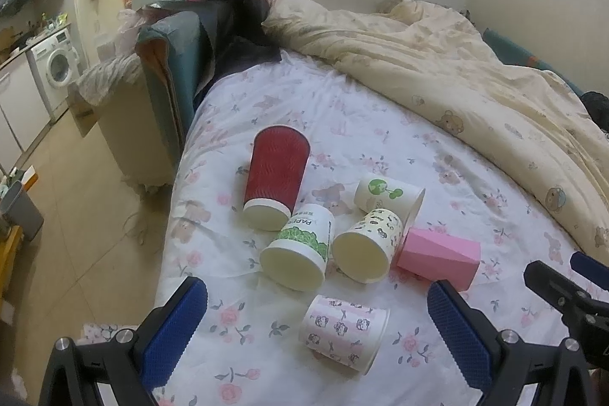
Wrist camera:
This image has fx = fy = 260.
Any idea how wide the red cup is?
Around 69mm.
